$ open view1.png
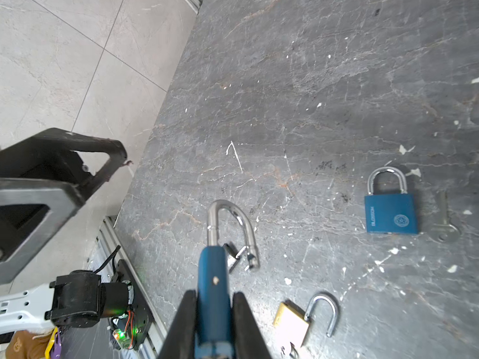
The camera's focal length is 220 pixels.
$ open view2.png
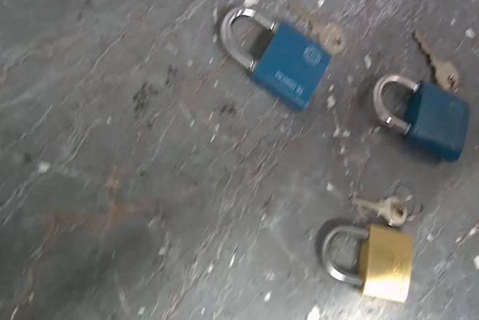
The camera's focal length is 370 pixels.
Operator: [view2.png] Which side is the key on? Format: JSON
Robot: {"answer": "right"}
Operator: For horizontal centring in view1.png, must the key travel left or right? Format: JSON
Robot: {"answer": "left"}
